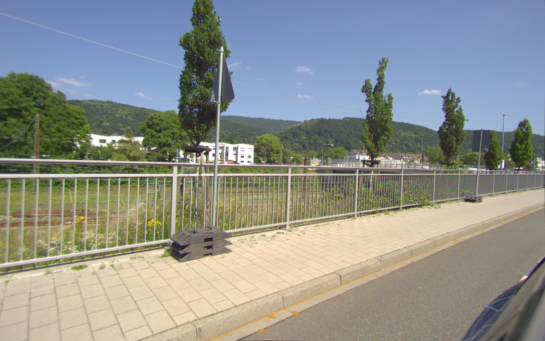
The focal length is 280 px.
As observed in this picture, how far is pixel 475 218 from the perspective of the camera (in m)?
7.97

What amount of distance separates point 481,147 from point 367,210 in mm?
7816

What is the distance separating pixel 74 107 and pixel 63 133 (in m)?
7.56

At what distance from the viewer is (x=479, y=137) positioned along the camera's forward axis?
12082 millimetres

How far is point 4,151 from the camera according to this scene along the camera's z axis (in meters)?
61.5

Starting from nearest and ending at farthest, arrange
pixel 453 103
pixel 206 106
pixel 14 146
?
1. pixel 206 106
2. pixel 453 103
3. pixel 14 146

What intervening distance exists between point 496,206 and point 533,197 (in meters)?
6.14

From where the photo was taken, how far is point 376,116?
1069 cm

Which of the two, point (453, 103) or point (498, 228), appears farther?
point (453, 103)

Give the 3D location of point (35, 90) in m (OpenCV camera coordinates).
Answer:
(-54.10, -17.12, 65.42)

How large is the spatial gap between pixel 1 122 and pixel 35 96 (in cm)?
921

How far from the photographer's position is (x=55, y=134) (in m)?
64.1

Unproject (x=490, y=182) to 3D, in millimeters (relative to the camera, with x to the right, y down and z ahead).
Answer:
(11441, 746, 14533)

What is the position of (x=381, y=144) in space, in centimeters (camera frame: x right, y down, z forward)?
(419, -80, 1045)

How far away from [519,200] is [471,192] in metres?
1.90

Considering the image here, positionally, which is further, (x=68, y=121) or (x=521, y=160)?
(x=68, y=121)

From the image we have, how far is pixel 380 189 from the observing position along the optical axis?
9139 mm

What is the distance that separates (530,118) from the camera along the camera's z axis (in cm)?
2306

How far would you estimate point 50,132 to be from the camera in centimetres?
6392

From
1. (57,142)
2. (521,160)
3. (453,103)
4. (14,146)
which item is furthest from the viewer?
(57,142)

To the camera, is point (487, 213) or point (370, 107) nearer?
point (487, 213)

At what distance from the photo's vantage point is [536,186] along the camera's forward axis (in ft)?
67.1

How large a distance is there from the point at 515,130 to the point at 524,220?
2050 centimetres
